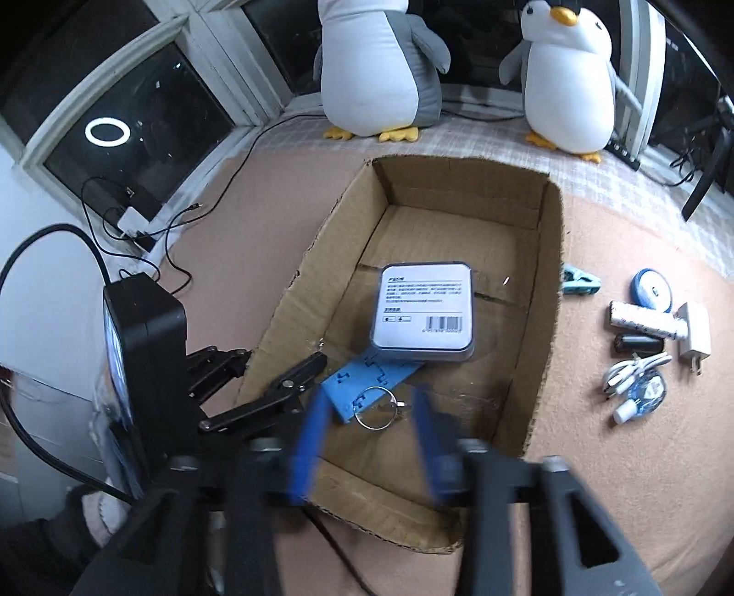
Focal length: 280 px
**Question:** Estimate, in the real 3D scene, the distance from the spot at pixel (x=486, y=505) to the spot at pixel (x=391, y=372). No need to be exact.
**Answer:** 6in

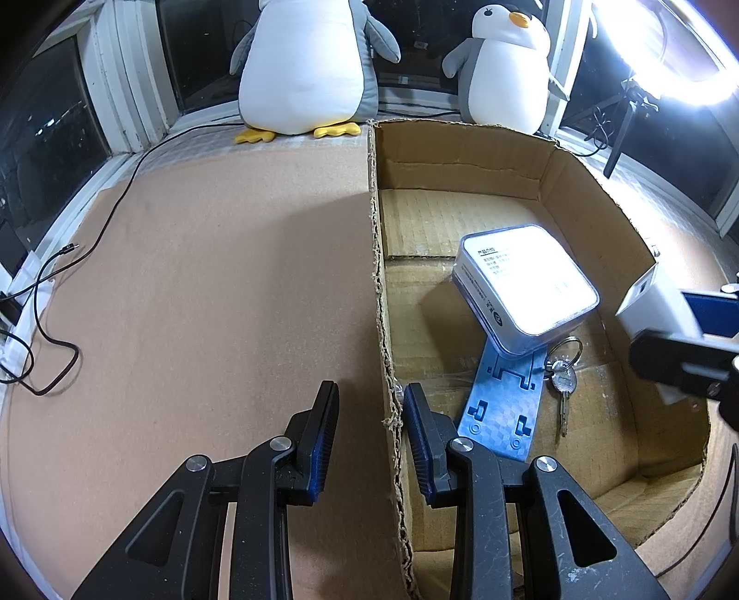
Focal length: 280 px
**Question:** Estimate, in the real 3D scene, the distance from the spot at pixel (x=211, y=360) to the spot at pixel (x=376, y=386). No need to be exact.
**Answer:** 4in

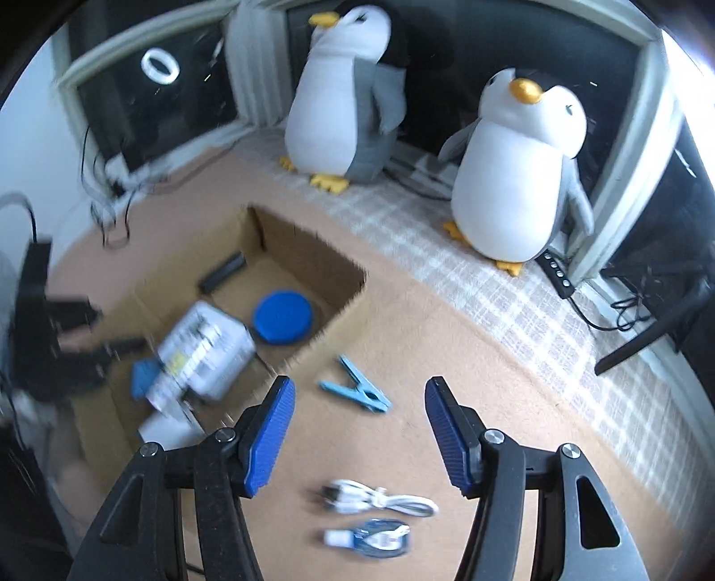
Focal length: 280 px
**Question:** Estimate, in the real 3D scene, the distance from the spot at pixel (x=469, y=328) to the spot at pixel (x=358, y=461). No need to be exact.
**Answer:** 6in

